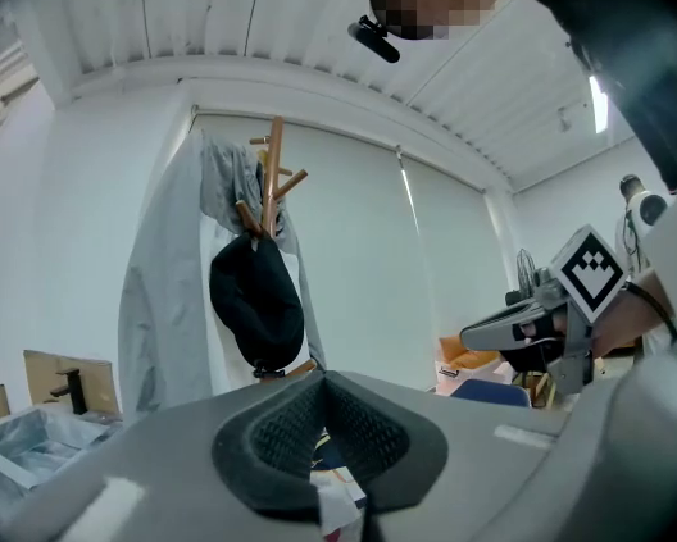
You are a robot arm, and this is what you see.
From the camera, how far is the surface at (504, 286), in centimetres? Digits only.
231.2

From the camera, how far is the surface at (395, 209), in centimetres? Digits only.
151.2

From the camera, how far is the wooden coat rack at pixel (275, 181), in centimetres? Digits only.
40.6

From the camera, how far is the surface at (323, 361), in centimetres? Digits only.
56.6

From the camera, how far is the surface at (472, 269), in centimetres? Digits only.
190.7

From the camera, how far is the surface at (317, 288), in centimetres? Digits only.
106.5

